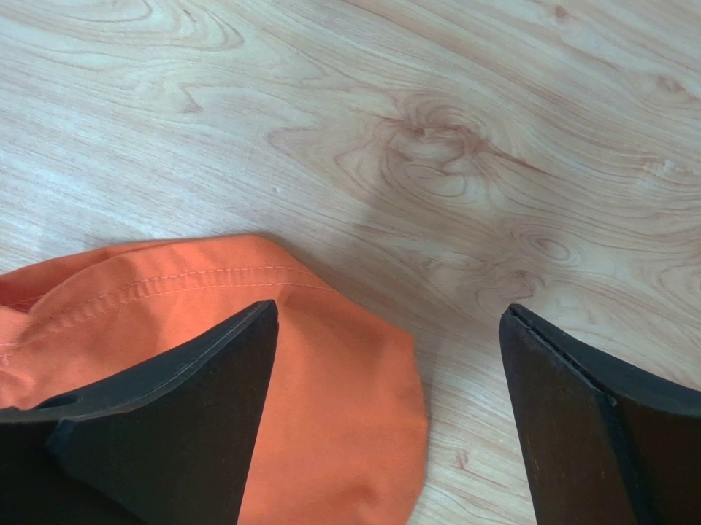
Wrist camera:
### The spot at (491, 429) — depth?
I'd say 184 millimetres.

### Camera distance of the spot at (237, 133)?
I'd estimate 169 millimetres.

### What's the depth of the spot at (426, 483) in this frame?
About 192 millimetres from the camera.

### 350 millimetres — is the spot at (446, 286) closer than that to the camera? Return a boolean.
true

